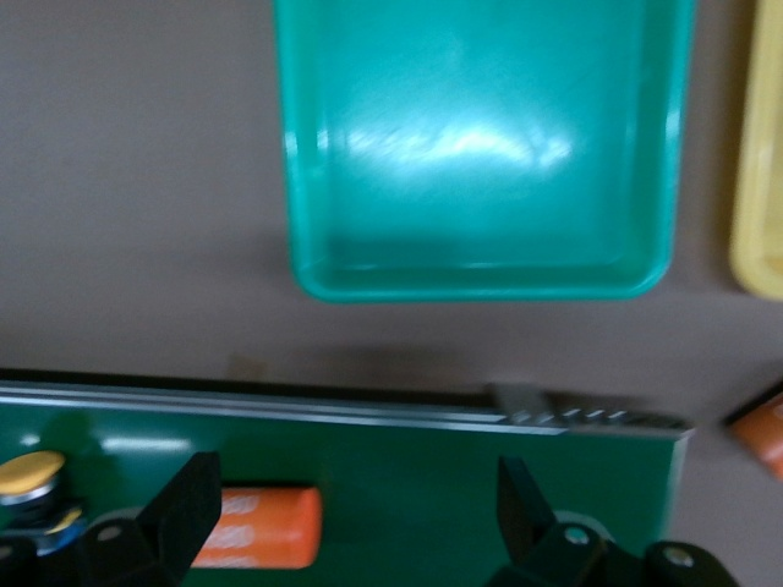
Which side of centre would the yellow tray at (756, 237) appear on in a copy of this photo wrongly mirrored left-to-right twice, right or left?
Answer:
right
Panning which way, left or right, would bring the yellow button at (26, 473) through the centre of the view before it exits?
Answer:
left
